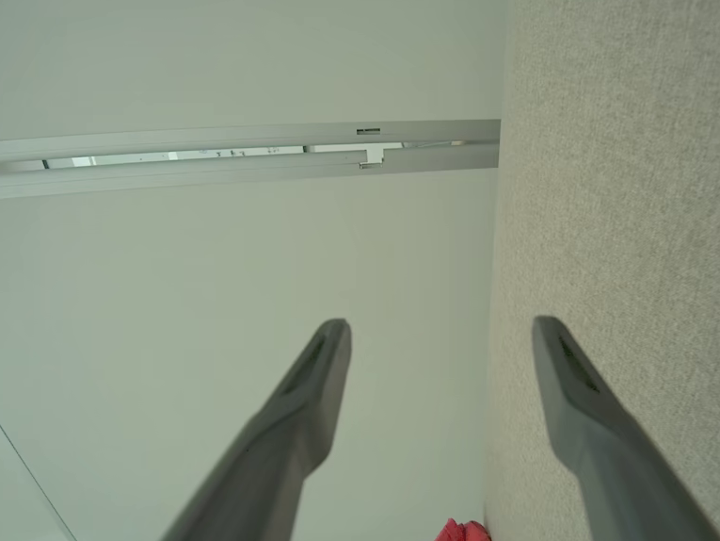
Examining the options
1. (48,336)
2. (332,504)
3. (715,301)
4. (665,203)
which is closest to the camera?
(715,301)

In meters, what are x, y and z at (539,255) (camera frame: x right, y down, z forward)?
(0.120, -0.010, 0.298)

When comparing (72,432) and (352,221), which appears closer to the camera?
(352,221)

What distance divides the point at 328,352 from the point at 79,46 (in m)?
0.765

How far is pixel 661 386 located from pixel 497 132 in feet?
2.021

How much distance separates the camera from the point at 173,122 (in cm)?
72.6

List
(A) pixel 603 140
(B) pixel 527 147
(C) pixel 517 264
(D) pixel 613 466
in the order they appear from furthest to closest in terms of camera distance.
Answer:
1. (C) pixel 517 264
2. (B) pixel 527 147
3. (A) pixel 603 140
4. (D) pixel 613 466

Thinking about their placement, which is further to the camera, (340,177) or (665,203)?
(340,177)

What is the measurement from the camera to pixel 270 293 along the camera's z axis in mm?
842

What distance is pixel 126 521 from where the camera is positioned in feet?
3.621

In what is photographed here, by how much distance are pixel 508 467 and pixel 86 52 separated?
753 millimetres

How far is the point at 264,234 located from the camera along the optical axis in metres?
0.794

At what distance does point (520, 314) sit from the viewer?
1.145 feet

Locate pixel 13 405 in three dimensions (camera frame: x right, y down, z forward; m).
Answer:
(-0.663, 0.261, 0.949)

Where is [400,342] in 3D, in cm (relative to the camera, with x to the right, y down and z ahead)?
(7.8, 13.9, 88.5)

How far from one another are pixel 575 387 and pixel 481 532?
59.1 cm

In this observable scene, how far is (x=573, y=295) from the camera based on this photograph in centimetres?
24.5

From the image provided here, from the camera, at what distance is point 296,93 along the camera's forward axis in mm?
705

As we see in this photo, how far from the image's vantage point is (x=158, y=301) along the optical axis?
84.8cm

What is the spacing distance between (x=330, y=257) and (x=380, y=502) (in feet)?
2.134

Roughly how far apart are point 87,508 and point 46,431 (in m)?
0.237

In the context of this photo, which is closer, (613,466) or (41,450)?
(613,466)

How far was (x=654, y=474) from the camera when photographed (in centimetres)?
6.2
